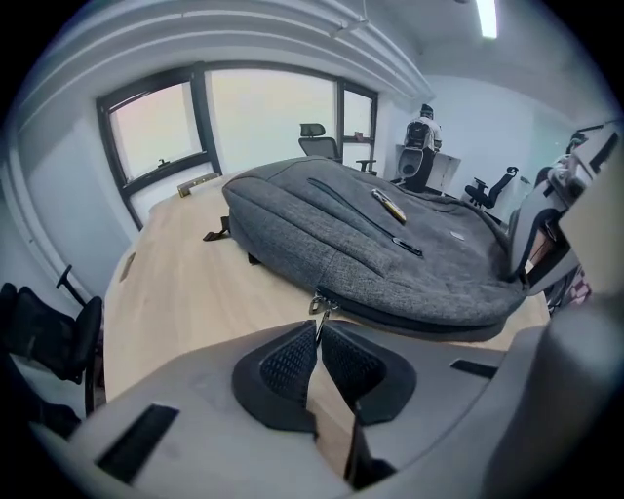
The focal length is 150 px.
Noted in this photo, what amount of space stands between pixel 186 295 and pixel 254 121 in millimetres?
1620

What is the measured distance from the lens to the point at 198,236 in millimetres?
261

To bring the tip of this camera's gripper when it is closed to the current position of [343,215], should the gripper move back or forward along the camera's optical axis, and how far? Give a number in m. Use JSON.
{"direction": "forward", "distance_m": 0.053}

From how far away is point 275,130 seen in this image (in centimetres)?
123.0

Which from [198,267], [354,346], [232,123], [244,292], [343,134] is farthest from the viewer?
[343,134]

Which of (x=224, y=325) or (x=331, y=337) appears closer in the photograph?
(x=331, y=337)

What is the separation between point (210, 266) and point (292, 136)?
1726 millimetres

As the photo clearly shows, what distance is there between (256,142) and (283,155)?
32.4cm

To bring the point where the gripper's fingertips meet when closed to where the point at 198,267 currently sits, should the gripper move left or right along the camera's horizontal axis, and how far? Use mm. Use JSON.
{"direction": "left", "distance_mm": 188}

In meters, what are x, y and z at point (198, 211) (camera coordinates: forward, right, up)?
(0.362, -0.341, 0.112)

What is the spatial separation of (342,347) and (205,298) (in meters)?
0.170

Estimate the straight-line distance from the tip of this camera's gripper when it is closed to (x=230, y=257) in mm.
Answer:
171

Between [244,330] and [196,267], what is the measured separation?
144mm

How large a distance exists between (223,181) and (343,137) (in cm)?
186.0

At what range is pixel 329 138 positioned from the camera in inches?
58.14

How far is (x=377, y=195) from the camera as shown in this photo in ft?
0.660

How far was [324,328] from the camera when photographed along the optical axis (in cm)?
9.4

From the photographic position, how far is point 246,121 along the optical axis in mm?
1026

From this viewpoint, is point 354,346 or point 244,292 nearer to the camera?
point 354,346

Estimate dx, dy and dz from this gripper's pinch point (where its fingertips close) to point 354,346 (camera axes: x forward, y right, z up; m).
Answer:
(-0.041, 0.014, 0.001)

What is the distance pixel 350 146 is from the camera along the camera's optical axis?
1.890 m

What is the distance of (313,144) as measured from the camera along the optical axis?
137.1 centimetres

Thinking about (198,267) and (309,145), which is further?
(309,145)

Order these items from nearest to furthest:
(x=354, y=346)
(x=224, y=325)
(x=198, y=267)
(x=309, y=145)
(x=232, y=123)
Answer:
(x=354, y=346) → (x=224, y=325) → (x=198, y=267) → (x=232, y=123) → (x=309, y=145)

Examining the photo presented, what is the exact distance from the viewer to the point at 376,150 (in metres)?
2.155

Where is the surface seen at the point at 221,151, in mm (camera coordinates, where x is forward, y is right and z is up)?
(1052, -829, 887)

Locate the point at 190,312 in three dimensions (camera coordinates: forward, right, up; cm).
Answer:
(13.8, -14.8, -7.5)
